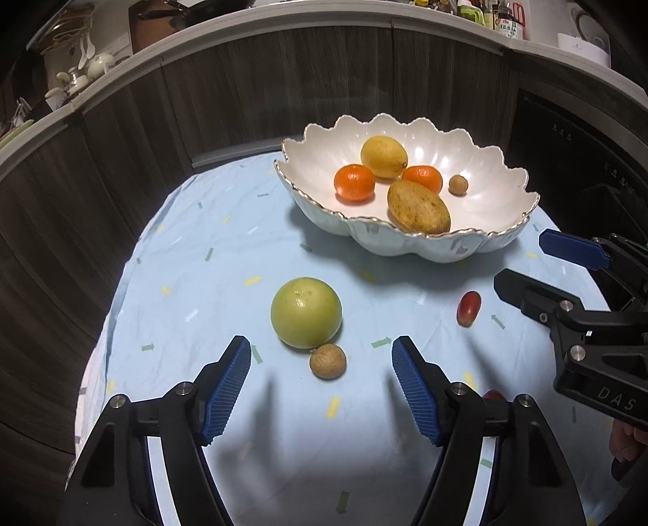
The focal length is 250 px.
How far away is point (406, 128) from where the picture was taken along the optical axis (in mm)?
311

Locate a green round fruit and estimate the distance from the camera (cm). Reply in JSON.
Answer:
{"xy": [305, 313], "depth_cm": 14.6}

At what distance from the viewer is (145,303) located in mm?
198

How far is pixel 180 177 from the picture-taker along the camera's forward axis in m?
0.645

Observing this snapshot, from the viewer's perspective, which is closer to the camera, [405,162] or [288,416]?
[288,416]

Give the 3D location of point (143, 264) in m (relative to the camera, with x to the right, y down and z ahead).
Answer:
(-0.201, -0.012, 0.230)

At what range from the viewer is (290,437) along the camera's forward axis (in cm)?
12.8

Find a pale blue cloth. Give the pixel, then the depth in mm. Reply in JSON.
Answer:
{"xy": [211, 283], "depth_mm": 211}

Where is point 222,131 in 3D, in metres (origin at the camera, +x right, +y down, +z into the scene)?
(-0.267, -0.392, 0.559)

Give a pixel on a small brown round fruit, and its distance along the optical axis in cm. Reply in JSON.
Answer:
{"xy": [328, 361], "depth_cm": 14.4}

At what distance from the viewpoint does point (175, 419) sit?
2.16 inches

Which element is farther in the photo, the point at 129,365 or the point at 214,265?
the point at 214,265

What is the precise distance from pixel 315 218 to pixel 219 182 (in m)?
0.232

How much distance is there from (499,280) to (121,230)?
1.063m

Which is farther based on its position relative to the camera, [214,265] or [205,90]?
[205,90]

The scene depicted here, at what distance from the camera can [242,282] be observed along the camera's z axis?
211 millimetres

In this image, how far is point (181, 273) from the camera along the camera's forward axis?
22.1 cm

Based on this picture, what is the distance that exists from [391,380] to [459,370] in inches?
1.97

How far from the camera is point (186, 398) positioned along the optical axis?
0.065 meters

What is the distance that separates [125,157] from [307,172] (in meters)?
0.713
